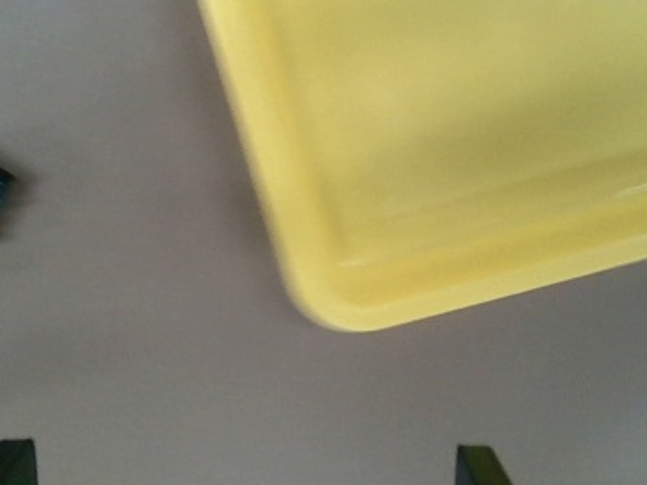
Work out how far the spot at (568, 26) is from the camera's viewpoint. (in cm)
33.9 centimetres
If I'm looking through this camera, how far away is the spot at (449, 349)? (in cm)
40.9 centimetres
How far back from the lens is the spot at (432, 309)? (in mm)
366 millimetres
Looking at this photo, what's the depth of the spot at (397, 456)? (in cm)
43.7 centimetres
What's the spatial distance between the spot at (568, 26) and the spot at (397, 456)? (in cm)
26.3 centimetres
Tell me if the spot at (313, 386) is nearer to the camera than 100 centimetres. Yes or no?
Yes
